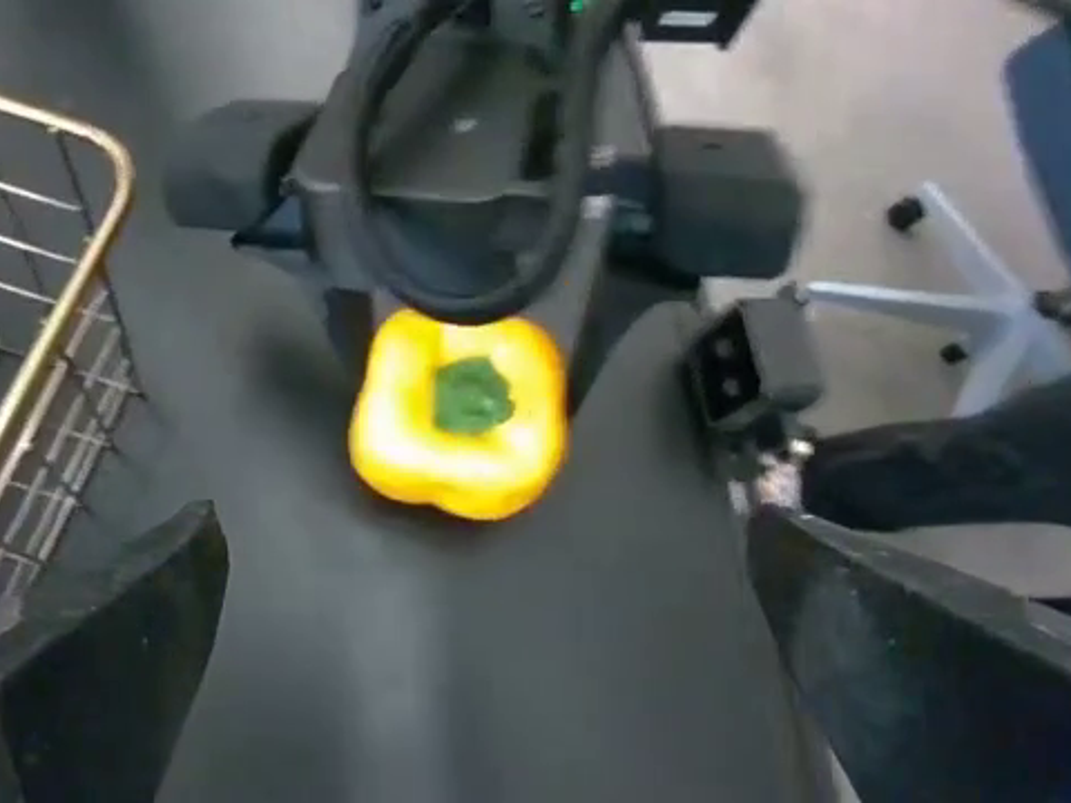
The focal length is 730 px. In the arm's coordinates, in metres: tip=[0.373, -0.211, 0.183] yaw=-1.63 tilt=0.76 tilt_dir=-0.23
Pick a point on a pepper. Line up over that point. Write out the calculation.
Pepper: at (460, 413)
Where the gripper would land: (377, 643)
Error right in the picture ~ 0.019 m
Error up in the picture ~ 0.067 m
Picture right, in the arm's axes = (cos(yaw), sin(yaw)) = (cos(-1.63), sin(-1.63)) = (-0.059, -0.998)
Picture up, in the arm's axes = (-sin(yaw), cos(yaw)) = (0.998, -0.059)
Move = error right * picture right + error up * picture up = 0.019 * (-0.059, -0.998) + 0.067 * (0.998, -0.059) = (0.066, -0.023) m
Goal = tip + move = (0.373, -0.211) + (0.066, -0.023) = (0.439, -0.234) m
Length of the move = sqrt(0.066**2 + (-0.023)**2) = 0.070 m
Already lined up (within 0.02 m)? 0.070 >= 0.02, so no
